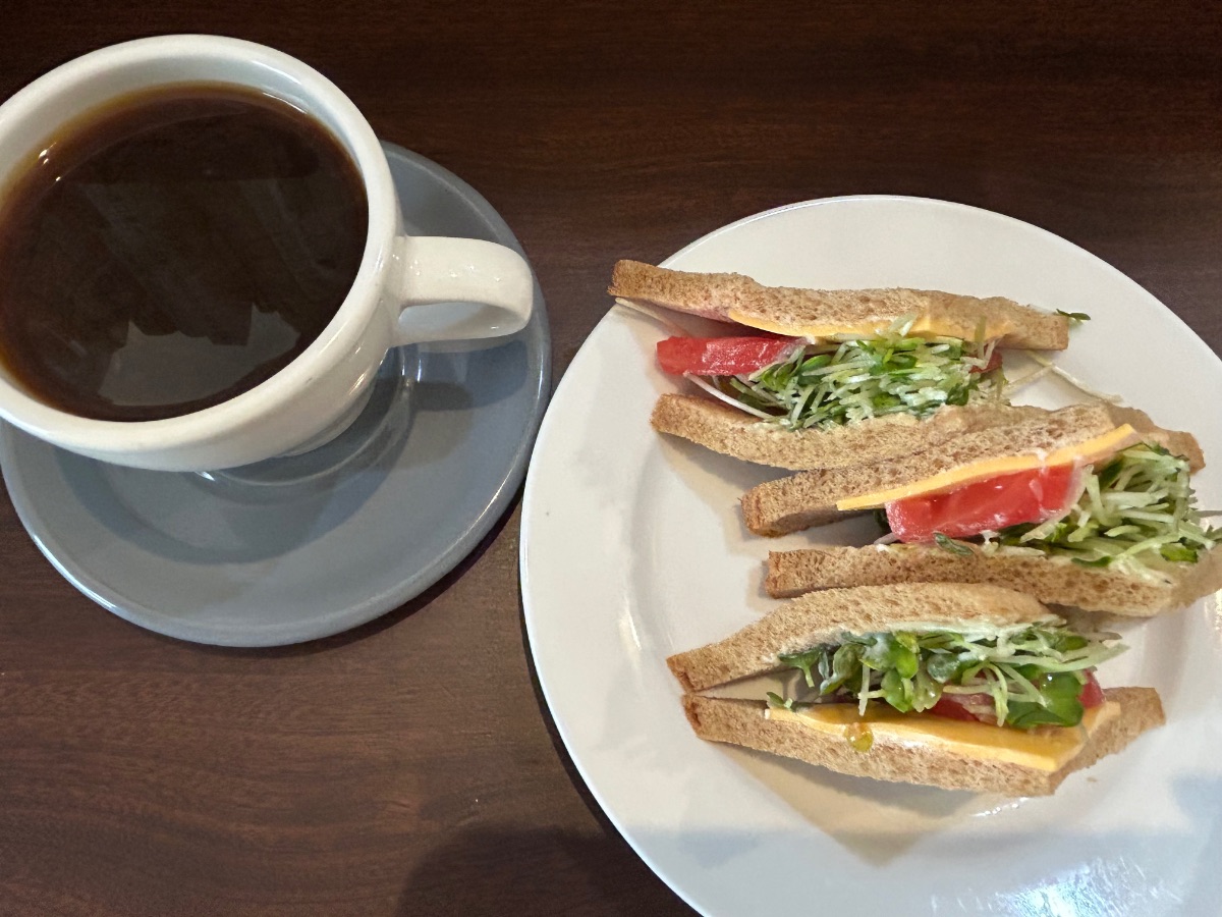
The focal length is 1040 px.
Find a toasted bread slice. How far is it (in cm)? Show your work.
Position in the image: (918, 753)
Edges: (698, 735), (1160, 723)
Size in pixels = sqrt((1160 - 698)**2 + (735 - 723)**2) = 462 px
Actual size ~ 12.7 cm
Depth = focal length * actual size / size in pixels = 1040 * 12.7 / 462 = 28.6 cm
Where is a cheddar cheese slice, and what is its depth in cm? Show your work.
Position in the image: (955, 733)
Edges: (768, 715), (1114, 717)
Size in pixels = sqrt((1114 - 768)**2 + (717 - 715)**2) = 346 px
Actual size ~ 9.3 cm
Depth = focal length * actual size / size in pixels = 1040 * 9.3 / 346 = 28.0 cm
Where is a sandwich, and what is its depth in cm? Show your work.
Position in the image: (921, 690)
Edges: (667, 664), (1159, 704)
Size in pixels = sqrt((1159 - 667)**2 + (704 - 664)**2) = 494 px
Actual size ~ 13.5 cm
Depth = focal length * actual size / size in pixels = 1040 * 13.5 / 494 = 28.4 cm
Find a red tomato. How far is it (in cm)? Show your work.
Position in the image: (988, 503)
Edges: (890, 524), (1080, 484)
Size in pixels = sqrt((1080 - 890)**2 + (524 - 484)**2) = 194 px
Actual size ~ 5.4 cm
Depth = focal length * actual size / size in pixels = 1040 * 5.4 / 194 = 28.9 cm
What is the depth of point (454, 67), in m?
0.366
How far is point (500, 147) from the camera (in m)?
0.359
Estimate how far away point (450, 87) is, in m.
0.363
